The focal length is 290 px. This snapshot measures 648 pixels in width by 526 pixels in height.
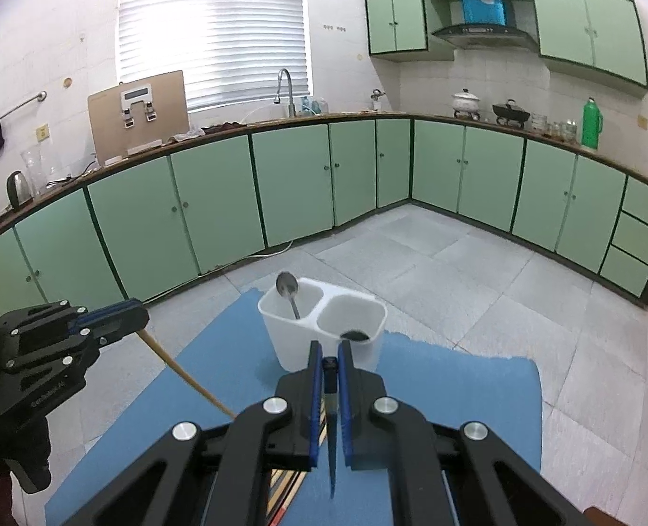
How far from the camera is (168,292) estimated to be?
56.88 inches

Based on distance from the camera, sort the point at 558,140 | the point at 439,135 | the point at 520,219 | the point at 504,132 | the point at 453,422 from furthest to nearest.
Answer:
the point at 439,135, the point at 520,219, the point at 504,132, the point at 558,140, the point at 453,422

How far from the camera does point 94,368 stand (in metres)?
0.99

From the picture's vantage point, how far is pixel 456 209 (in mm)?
2066

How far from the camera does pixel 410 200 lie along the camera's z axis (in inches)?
95.61

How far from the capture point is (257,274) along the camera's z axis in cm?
158.5

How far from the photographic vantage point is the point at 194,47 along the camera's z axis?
1.37 m

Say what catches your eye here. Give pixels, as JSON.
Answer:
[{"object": "dark chopstick", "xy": [332, 457]}]

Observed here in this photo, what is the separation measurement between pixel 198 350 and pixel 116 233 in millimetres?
1077

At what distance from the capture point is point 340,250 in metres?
1.75

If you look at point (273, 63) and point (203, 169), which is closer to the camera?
point (203, 169)

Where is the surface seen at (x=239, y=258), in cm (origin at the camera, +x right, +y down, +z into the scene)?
(-48.7, -3.2, 162.4)

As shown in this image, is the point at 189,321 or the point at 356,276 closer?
the point at 189,321

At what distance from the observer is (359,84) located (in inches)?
88.01

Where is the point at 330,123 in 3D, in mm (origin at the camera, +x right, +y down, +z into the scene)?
(33, -844, 1602)

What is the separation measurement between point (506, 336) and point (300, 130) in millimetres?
1477

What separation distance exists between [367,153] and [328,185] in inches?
15.67

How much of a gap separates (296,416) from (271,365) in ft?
1.19
